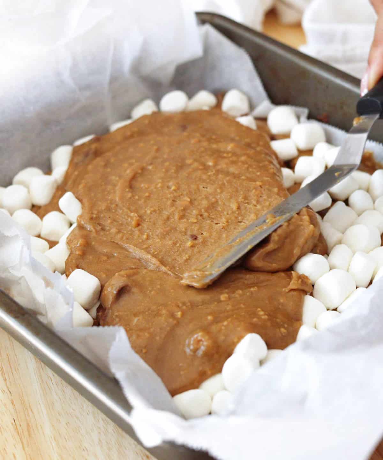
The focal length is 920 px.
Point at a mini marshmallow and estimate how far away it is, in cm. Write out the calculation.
Location: (84, 287)
Opposite edges: (75, 269), (93, 305)
Size in the image = √((93 - 75)² + (305 - 269)²) = 40 px
Actual size ≈ 1.4 cm
Depth = focal length · actual size / size in the image = 920 · 1.4 / 40 = 32.2 cm
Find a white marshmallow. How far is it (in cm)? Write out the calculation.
Location: (334, 288)
Opposite edges: (318, 300), (350, 275)
Size in the image = √((350 - 318)² + (300 - 275)²) = 41 px
Actual size ≈ 1.4 cm
Depth = focal length · actual size / size in the image = 920 · 1.4 / 41 = 31.4 cm
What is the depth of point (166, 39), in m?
0.425
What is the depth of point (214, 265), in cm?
31.5
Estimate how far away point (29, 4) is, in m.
0.386
